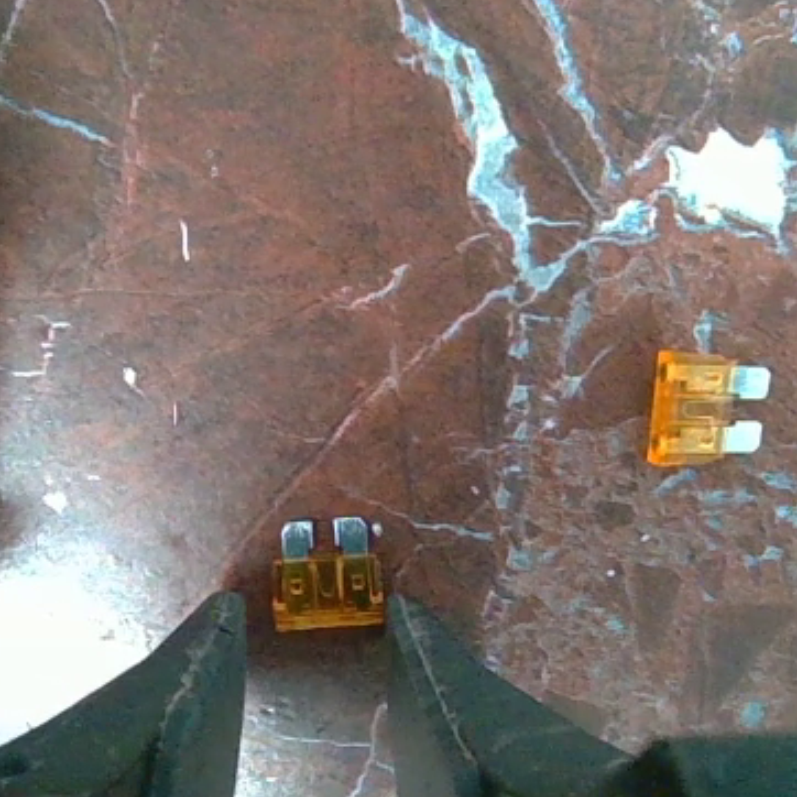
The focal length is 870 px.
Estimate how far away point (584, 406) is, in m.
0.145
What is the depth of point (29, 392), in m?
0.142
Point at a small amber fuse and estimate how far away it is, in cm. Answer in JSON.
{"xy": [696, 430], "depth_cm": 14.3}
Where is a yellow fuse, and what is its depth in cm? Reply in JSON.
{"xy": [324, 586], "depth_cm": 14.8}
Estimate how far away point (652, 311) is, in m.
0.141
